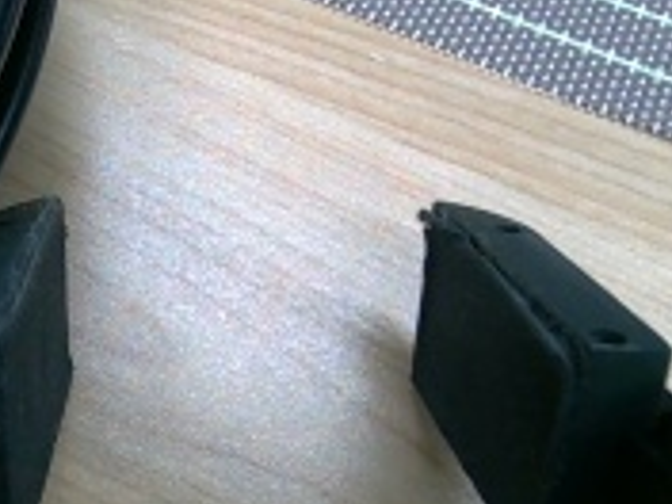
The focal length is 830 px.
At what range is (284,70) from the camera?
0.135 meters

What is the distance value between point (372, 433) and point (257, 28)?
6.9 centimetres

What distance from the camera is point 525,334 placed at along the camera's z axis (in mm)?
76

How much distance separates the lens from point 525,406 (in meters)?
0.076

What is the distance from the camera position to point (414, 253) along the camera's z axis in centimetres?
12.3

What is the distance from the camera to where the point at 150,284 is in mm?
113

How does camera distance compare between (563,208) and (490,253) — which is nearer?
(490,253)

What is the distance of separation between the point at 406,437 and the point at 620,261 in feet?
0.139

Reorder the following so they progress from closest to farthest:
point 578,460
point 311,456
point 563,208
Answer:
1. point 578,460
2. point 311,456
3. point 563,208

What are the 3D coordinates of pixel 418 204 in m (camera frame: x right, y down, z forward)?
(0.011, -0.007, 0.127)

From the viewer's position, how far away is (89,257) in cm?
11.3

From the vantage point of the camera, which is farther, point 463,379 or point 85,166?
point 85,166

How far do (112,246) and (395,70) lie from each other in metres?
0.055

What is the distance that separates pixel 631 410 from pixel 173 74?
0.088 meters

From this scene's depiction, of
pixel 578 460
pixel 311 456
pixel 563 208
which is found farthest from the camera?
pixel 563 208

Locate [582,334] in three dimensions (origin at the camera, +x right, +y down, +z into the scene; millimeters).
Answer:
(19, 7, 71)

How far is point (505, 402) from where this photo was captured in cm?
7.9

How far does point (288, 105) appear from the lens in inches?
5.19

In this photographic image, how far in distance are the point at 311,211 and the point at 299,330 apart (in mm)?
19

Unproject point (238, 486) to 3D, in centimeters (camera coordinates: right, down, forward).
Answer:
(-1.2, 2.9, 10.2)

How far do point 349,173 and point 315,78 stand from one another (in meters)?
0.019

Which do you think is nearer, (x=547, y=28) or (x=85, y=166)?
(x=85, y=166)

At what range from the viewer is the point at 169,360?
108 millimetres
